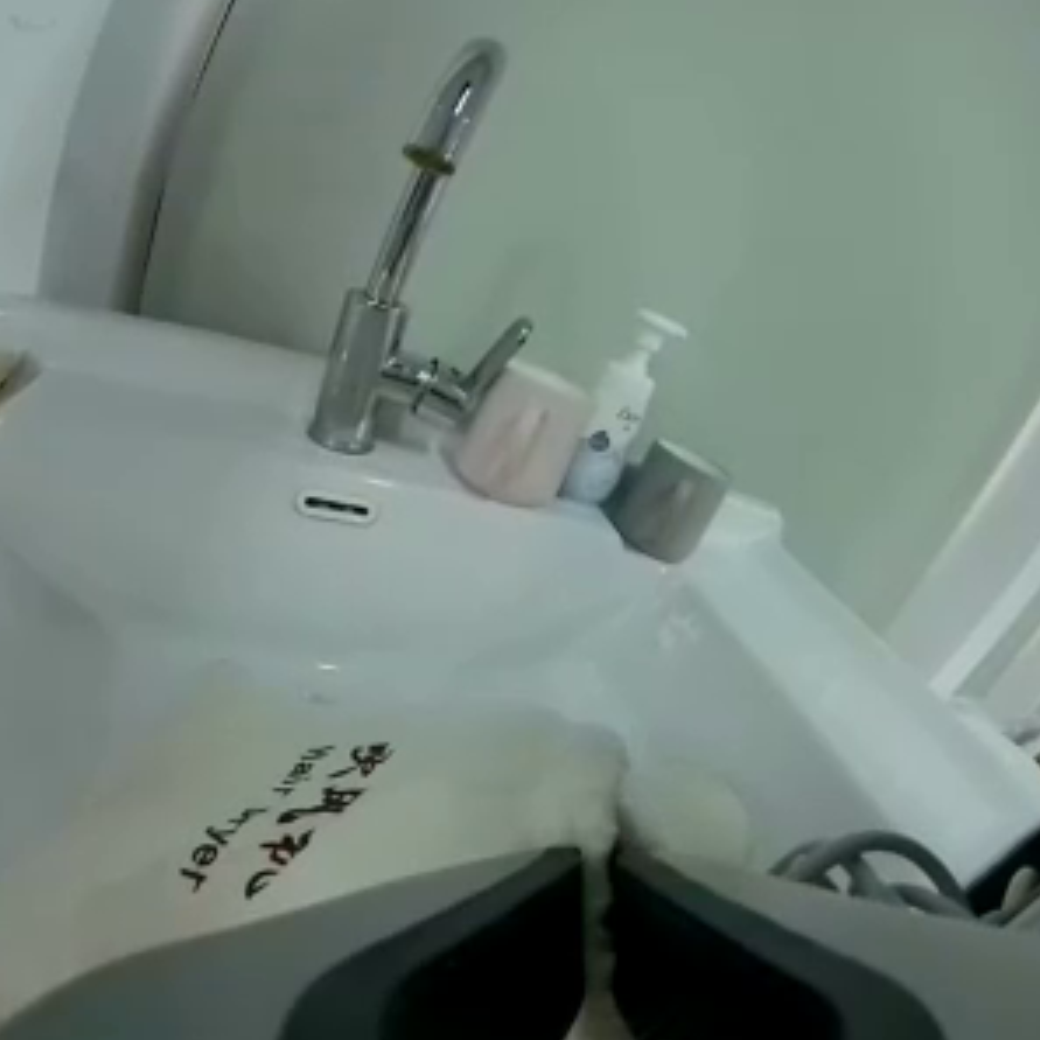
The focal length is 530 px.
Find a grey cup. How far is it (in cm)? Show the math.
Position in the image: (674, 502)
Edge pixels: (637, 547), (695, 451)
Span in the image = √((695 − 637)² + (547 − 451)²) = 112 px
Actual span ≈ 9.7 cm
Depth = focal length × actual span / span in the image = 530 × 9.7 / 112 = 45.9 cm
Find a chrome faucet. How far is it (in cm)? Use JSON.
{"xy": [400, 232], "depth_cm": 27.9}
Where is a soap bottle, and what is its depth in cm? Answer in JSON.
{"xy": [639, 400], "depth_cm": 41.6}
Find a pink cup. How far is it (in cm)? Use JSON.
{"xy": [523, 428], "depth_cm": 35.3}
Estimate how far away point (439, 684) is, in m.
0.399
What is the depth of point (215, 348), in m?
0.320
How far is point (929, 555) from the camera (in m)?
1.141
